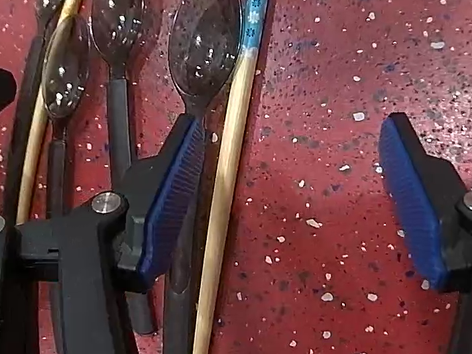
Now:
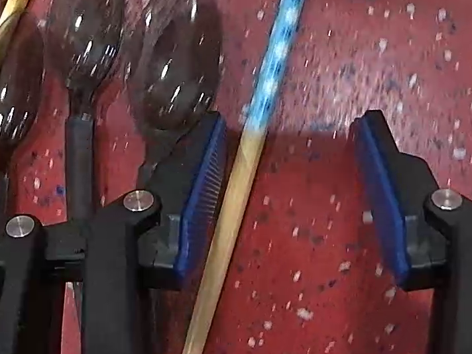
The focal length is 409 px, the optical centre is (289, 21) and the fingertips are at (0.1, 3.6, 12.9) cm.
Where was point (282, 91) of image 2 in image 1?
[268, 21]
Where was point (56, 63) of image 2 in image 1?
[101, 48]
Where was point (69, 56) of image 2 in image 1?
[106, 38]
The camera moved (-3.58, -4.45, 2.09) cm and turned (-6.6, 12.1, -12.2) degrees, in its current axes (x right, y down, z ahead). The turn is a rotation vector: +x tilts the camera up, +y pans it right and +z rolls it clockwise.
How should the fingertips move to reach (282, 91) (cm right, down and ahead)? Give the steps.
Same point in image 1: (268, 21)
Lens distortion: small
With the camera's turn undone = (268, 21) rotated by (6.6, -12.1, 12.2) degrees = (185, -41)
Shift in y = -41 − 91 = -132 px
Pixels from centre = -41 − 21 = -62 px
Depth = (focal length × move down − pixels from centre × move ahead) ÷ shift = (409 × (-4.45) − (-62) × 2.09) ÷ (-132) = (-1820.05 − (-129.58)) ÷ (-132) = -1690.47 ÷ (-132) = 12.8 cm
Right of the camera = (x − centre x) × depth ÷ focal length = (282 − 289) × 12.8 ÷ 409 = -0.2 cm
Down from the camera = (y − centre y) × depth ÷ focal length = (91 − 21) × 12.8 ÷ 409 = 2.2 cm
Offset = (right, down, depth) − fingertips = (-0.2, 2.2, 12.8) − (0.1, 3.6, 12.9) = (-0.3, -1.4, -0.1) cm
Between the fingers? maybe
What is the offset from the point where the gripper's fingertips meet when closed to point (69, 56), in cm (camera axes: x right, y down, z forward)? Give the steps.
Same point in image 1: (106, 38)
Lens distortion: noticeable, but triangulation still works here
With the camera's turn undone = (106, 38) rotated by (6.6, -12.1, 12.2) degrees = (-6, -65)
Shift in y = -65 − 56 = -121 px
Pixels from centre = -65 − 21 = -86 px
Depth = (focal length × move down − pixels from centre × move ahead) ÷ shift = (409 × (-4.45) − (-86) × 2.09) ÷ (-121) = (-1820.05 − (-179.74)) ÷ (-121) = -1640.31 ÷ (-121) = 13.6 cm
Right of the camera ≈ -8.2 cm
Down from the camera ≈ 1.3 cm
Offset = (right, down, depth) − fingertips = (-8.2, 1.3, 13.6) − (0.1, 3.6, 12.9) = (-8.3, -2.3, 0.7) cm
Between the fingers? no
